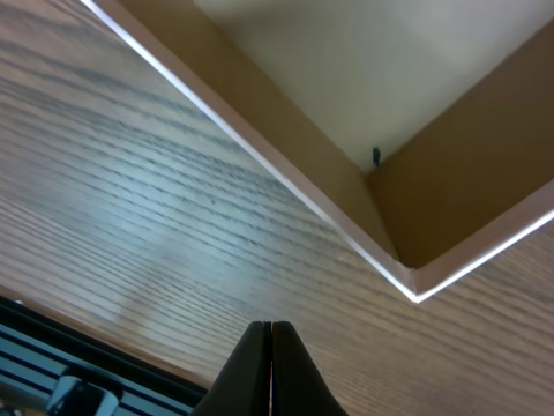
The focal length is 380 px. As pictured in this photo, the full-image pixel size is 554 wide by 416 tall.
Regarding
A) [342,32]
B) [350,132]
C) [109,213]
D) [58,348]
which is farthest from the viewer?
[58,348]

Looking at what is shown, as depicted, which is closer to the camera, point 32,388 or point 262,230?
point 262,230

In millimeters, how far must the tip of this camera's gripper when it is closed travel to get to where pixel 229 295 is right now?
161

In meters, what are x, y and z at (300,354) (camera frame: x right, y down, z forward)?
(0.005, 0.029, 0.074)

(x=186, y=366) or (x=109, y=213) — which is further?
(x=186, y=366)

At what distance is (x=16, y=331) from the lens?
10.13 inches

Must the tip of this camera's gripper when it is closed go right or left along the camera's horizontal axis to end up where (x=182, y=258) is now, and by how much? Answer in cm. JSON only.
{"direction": "left", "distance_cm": 5.7}

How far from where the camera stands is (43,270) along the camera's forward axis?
25.0 cm

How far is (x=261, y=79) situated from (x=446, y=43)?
89mm

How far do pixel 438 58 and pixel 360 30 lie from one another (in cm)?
4.0

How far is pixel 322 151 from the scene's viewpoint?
0.168m

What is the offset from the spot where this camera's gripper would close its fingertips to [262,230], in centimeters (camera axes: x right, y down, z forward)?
(-0.5, -2.1, 13.3)

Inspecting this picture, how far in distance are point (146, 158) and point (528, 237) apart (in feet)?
0.742

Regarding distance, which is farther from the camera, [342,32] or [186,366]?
[186,366]

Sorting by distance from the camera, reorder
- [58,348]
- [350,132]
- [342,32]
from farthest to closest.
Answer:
[58,348] > [350,132] > [342,32]

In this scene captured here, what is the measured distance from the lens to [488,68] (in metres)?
0.181

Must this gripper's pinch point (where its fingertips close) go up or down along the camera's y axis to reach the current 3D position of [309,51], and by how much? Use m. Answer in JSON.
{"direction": "up", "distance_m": 0.110}

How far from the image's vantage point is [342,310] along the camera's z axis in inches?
9.91

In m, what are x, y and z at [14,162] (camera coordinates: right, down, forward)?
(-0.156, -0.027, 0.215)

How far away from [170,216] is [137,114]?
6.3 cm

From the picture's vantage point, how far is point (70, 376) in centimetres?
27.1

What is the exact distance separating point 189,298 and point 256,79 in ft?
0.513

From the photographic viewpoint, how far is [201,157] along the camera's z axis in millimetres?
209

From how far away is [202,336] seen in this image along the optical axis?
26.9cm

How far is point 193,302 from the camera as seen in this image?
255 mm

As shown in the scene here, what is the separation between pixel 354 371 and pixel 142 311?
0.160 meters

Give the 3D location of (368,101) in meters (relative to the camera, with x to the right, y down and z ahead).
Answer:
(0.046, -0.054, 0.191)
